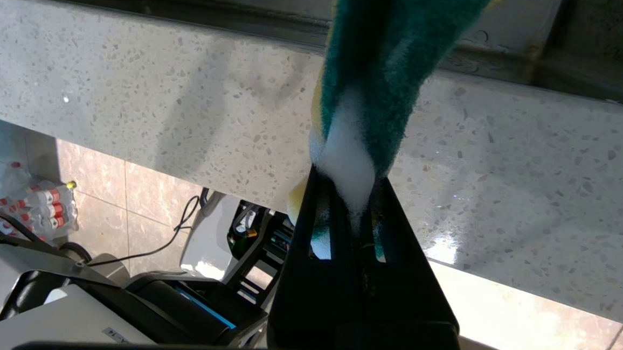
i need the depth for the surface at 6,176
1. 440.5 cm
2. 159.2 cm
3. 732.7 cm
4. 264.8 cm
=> 2. 159.2 cm
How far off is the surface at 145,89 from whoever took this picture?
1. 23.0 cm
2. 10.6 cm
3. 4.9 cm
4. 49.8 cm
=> 1. 23.0 cm
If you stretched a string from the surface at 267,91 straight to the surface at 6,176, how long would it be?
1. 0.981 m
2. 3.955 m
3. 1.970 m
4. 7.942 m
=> 3. 1.970 m
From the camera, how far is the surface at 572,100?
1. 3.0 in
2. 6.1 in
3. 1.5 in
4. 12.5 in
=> 2. 6.1 in
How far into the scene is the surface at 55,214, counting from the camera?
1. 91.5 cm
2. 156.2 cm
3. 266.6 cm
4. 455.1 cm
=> 2. 156.2 cm
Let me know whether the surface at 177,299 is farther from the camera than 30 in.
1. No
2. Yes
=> 1. No
